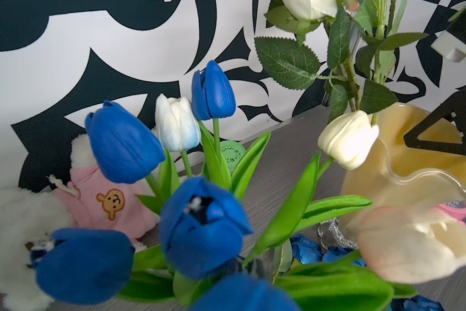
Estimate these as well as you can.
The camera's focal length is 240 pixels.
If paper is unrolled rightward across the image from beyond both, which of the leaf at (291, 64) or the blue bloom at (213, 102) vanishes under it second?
the leaf
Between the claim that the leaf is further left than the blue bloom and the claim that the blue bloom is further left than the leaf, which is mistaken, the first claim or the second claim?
the first claim
